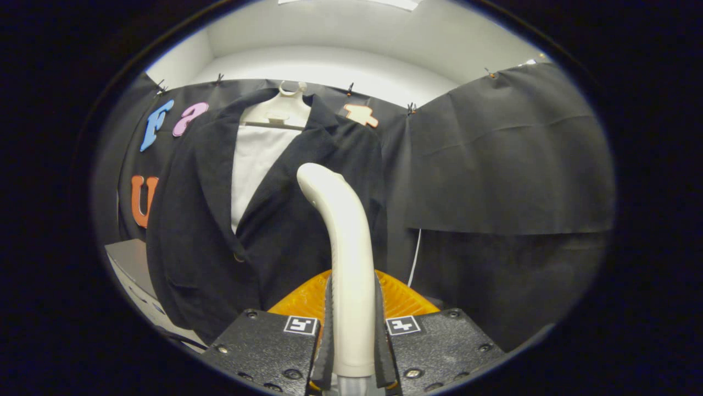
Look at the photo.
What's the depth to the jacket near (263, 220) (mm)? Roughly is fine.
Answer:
220
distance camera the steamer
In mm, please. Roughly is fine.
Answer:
110
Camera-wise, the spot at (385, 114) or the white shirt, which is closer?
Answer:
white shirt
